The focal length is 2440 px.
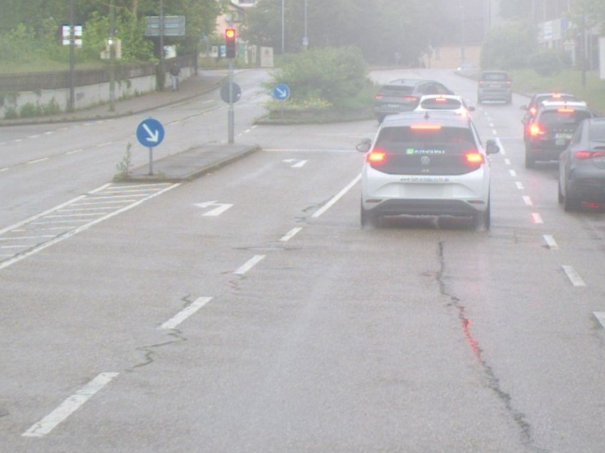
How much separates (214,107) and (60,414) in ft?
118

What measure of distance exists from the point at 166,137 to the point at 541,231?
1893 cm

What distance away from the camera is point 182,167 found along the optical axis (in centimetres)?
4767

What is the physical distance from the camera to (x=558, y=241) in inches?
1132

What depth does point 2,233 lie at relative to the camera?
2867 cm

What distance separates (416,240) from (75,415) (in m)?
15.9

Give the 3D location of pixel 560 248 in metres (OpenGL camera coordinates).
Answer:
(2.90, -0.24, -27.39)

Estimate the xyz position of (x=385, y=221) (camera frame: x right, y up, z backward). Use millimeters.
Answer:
(1089, 65, -31960)

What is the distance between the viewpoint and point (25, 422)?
12307 millimetres

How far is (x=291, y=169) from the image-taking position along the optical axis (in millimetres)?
48902

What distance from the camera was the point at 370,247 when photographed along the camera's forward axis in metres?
26.9

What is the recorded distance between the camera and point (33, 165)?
48016mm

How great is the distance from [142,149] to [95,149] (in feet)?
3.32

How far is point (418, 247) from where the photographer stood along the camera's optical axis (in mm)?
26995

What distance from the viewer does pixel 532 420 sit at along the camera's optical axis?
12554 millimetres

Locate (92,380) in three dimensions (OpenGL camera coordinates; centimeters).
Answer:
(-123, -90, -1425)
